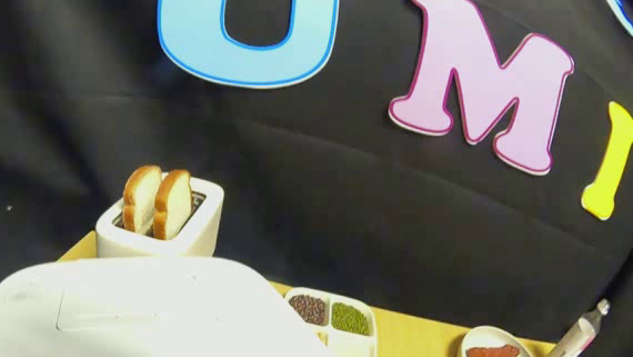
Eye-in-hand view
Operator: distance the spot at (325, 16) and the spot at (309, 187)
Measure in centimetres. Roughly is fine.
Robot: about 32 centimetres
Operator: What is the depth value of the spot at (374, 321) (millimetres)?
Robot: about 558 millimetres
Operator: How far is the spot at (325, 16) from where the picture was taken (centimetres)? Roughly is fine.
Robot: about 51 centimetres
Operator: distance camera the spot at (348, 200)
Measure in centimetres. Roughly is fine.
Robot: about 60 centimetres
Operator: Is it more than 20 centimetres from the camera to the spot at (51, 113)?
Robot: yes
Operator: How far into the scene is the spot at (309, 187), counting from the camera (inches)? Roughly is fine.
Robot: about 23 inches
